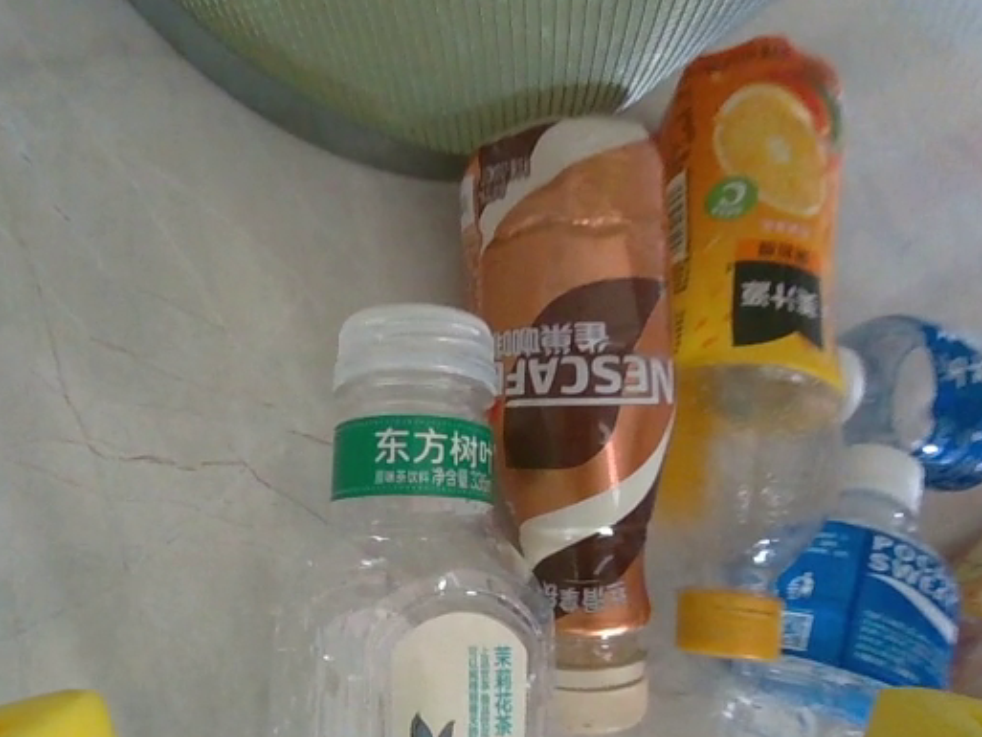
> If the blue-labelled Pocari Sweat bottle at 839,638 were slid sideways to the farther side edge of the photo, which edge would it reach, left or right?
left
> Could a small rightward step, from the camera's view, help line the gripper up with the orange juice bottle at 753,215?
yes
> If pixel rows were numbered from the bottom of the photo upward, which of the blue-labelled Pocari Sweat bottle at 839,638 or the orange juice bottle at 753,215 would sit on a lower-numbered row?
the blue-labelled Pocari Sweat bottle
